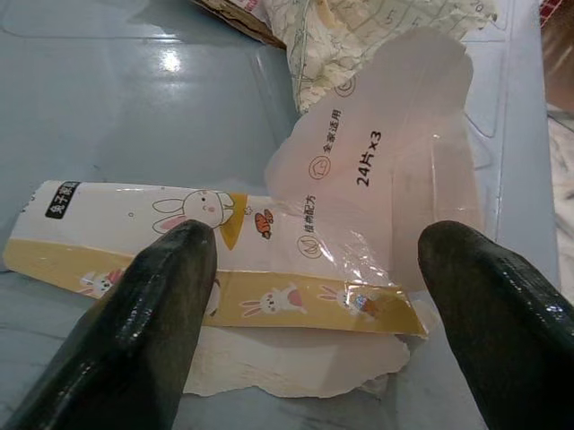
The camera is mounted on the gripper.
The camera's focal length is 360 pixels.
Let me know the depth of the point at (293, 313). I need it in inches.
around 4.4 in
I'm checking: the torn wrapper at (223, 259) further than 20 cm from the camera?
no
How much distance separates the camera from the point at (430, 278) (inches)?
around 3.9 in
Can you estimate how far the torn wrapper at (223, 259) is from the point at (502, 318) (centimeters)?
around 7.2 cm
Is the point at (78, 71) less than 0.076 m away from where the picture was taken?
no
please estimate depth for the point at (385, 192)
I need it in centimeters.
around 12.2 cm
